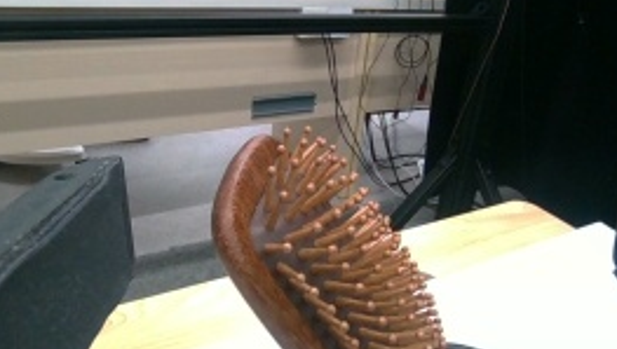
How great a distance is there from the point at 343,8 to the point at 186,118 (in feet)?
1.804

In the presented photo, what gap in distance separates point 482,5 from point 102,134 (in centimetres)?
106.0

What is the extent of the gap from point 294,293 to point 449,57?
134.0cm

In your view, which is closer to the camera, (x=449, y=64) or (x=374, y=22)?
(x=374, y=22)

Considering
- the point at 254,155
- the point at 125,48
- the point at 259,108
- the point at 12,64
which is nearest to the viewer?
the point at 254,155

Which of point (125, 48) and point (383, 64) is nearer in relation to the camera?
point (125, 48)

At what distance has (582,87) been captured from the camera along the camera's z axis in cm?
136.2

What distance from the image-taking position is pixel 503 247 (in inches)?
21.59

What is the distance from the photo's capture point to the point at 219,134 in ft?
7.220

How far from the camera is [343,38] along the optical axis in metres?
1.521

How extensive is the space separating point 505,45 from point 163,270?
110.2 cm

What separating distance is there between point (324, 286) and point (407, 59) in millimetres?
1605

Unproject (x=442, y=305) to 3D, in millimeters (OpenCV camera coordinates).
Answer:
(112, 110, 432)

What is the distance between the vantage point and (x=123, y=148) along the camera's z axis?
2.008 meters

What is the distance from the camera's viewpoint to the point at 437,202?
5.250 feet

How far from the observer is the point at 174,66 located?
132.8 centimetres

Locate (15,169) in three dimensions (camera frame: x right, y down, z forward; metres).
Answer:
(-1.017, -0.018, 1.786)

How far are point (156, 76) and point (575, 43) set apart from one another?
1.137 m

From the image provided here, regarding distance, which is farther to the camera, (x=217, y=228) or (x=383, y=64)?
(x=383, y=64)

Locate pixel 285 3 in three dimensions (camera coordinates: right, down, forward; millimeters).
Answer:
(-63, -463, 1353)

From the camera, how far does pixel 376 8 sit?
4.946 ft

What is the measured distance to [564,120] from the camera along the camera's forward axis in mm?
1429

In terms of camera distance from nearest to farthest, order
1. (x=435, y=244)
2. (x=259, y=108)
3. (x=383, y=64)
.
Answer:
(x=435, y=244), (x=259, y=108), (x=383, y=64)
